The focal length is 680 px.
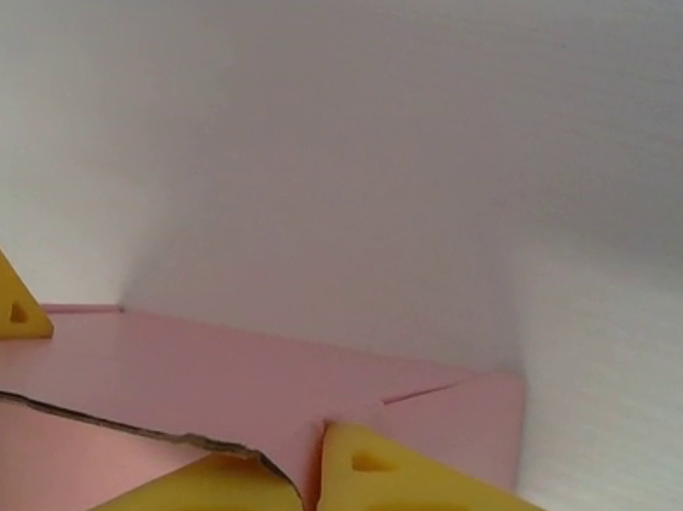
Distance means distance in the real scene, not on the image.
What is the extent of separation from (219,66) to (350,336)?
0.358 feet

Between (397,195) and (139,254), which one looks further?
(139,254)

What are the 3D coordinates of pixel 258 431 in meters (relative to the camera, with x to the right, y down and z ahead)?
(-0.010, 0.021, 0.084)

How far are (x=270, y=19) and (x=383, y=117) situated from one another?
60 mm

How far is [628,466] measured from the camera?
0.582 ft

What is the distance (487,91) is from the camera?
0.654 feet

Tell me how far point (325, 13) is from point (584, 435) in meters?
0.151

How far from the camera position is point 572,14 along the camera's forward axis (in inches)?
7.52

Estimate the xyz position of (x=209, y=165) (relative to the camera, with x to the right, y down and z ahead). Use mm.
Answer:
(-48, -32, 240)

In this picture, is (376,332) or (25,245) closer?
(376,332)

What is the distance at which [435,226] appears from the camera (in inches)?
7.99

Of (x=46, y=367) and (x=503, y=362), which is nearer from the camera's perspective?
(x=46, y=367)

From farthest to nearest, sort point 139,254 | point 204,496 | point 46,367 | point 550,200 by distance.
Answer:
point 139,254 > point 550,200 > point 46,367 > point 204,496

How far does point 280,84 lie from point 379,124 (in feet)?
0.135

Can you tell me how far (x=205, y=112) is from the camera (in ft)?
0.798

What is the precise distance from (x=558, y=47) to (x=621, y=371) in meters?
0.090

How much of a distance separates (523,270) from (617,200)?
31mm

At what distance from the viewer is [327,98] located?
0.222 m

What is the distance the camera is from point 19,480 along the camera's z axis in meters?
0.120

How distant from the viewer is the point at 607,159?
18.5 centimetres

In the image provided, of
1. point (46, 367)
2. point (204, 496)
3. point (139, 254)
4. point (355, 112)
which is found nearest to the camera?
point (204, 496)

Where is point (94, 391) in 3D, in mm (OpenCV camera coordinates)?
(-39, 21, 106)

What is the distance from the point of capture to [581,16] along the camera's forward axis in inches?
7.47
